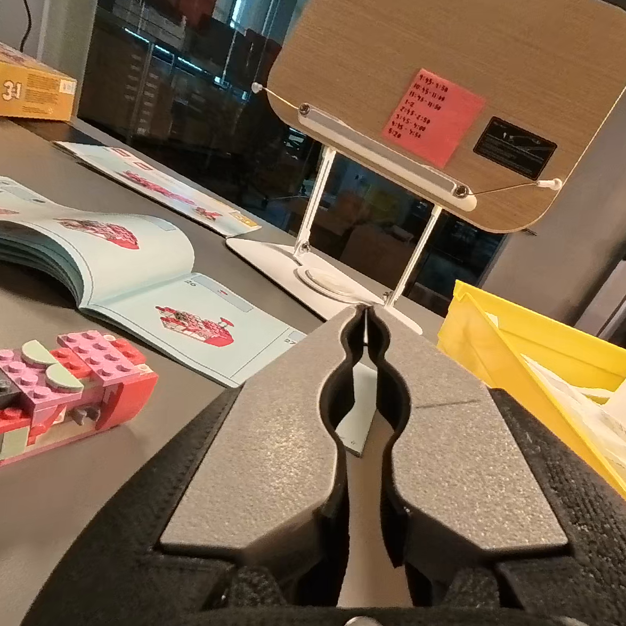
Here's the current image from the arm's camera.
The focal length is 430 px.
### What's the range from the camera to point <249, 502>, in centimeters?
7.1 centimeters.

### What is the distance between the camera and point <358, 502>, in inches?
8.8 inches.

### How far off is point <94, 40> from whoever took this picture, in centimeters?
353.4 centimeters.

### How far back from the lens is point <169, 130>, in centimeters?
416.4 centimeters.

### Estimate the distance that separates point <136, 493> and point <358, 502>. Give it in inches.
6.8 inches.

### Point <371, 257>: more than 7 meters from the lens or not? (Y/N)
N.

